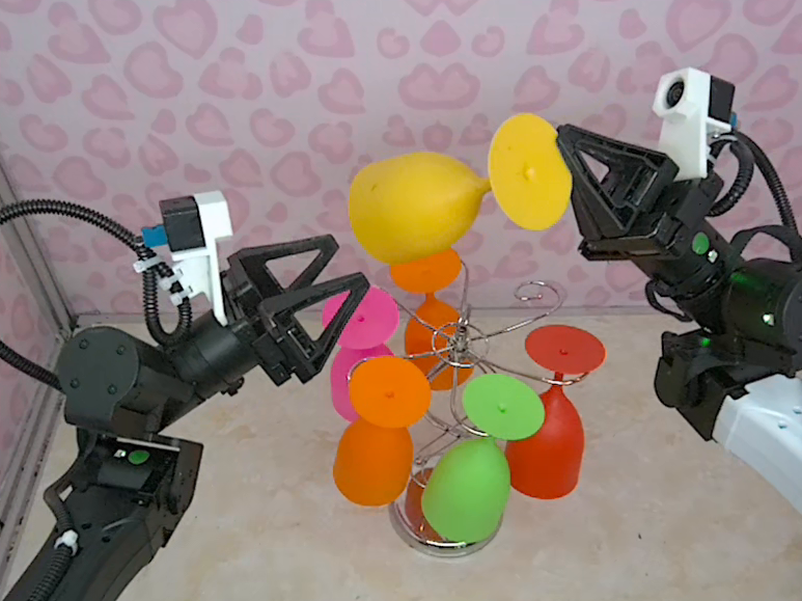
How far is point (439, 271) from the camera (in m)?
0.817
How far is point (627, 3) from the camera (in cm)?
90.4
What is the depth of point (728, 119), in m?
0.562
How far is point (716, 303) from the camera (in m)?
0.567
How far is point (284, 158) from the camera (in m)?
1.052
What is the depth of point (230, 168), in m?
1.065
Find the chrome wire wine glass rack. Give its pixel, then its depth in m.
(454, 350), 0.760 m
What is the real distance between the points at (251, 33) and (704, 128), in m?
0.594
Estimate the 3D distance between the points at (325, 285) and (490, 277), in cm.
69.3
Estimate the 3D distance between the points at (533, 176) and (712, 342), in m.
0.199
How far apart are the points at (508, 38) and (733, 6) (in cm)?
26.1
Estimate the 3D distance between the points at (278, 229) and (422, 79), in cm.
30.8
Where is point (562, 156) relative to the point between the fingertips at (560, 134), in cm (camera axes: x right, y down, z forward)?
0.2, 1.4, 0.2
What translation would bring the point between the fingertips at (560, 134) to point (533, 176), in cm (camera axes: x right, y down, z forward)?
-2.0, 3.1, -0.9
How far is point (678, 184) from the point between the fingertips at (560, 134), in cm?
9.1
